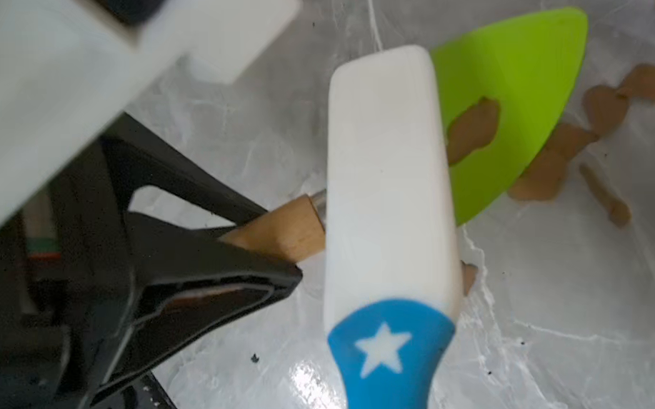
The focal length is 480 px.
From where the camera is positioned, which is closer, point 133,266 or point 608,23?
point 133,266

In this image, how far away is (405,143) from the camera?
5.18 inches

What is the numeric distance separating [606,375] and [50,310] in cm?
24.5

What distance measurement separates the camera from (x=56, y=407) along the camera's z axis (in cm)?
11.3

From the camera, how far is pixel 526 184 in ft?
0.891

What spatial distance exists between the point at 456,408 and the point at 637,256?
0.124m

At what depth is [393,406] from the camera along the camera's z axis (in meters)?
0.090

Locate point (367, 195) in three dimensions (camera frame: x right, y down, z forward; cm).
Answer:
(1.1, -0.2, 12.6)

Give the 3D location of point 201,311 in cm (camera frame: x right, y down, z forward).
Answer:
(-4.3, 3.6, 17.4)

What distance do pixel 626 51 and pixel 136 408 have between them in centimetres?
39.0

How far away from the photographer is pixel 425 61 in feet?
0.480

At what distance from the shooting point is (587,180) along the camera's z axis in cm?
25.8

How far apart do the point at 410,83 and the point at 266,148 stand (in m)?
0.231

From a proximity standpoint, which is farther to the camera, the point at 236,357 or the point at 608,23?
the point at 236,357

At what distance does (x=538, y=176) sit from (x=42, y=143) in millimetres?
245

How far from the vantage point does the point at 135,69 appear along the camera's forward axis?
0.100 metres

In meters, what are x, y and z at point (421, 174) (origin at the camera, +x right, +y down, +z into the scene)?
(0.025, -0.007, 0.125)

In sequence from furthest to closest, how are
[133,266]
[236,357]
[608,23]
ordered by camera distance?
[236,357]
[608,23]
[133,266]

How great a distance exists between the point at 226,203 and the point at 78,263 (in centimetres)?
7.2

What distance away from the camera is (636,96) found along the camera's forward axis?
0.844ft

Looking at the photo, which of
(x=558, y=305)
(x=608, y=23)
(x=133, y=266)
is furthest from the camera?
(x=608, y=23)

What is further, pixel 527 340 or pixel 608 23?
pixel 608 23

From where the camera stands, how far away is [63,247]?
117 mm
